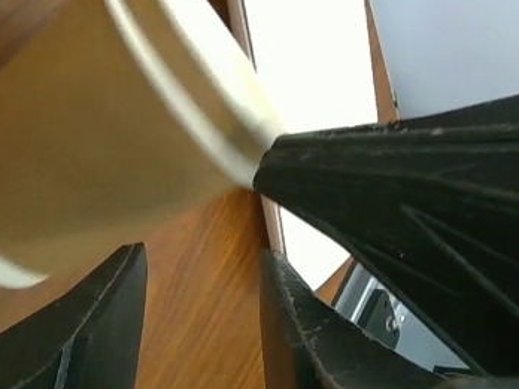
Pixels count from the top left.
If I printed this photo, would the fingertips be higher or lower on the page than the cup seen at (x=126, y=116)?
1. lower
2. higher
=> 1. lower
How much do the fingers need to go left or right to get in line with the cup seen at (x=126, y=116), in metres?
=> 0.019m to the left
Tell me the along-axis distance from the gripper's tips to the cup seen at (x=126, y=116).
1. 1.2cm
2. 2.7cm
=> 2. 2.7cm
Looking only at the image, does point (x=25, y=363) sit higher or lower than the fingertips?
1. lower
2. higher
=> 1. lower
